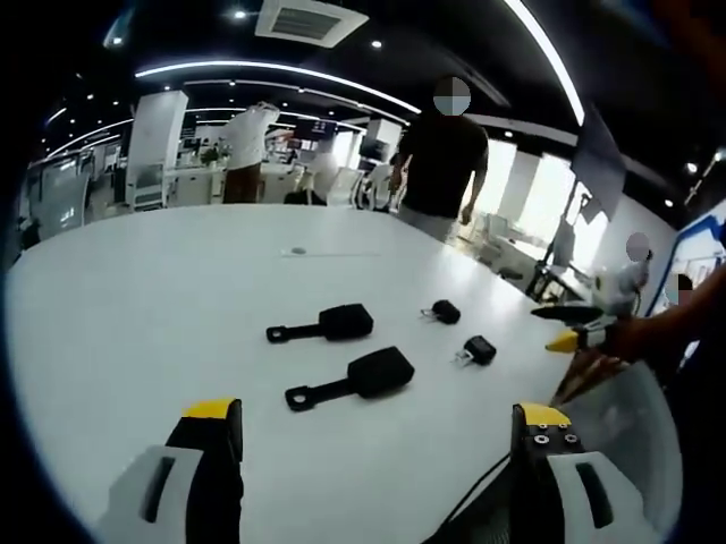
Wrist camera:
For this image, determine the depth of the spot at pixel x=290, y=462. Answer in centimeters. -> 17
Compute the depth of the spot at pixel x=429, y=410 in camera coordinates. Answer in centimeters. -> 27
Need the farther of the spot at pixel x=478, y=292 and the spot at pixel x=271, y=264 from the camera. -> spot at pixel x=478, y=292
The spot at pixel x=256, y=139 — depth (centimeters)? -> 188
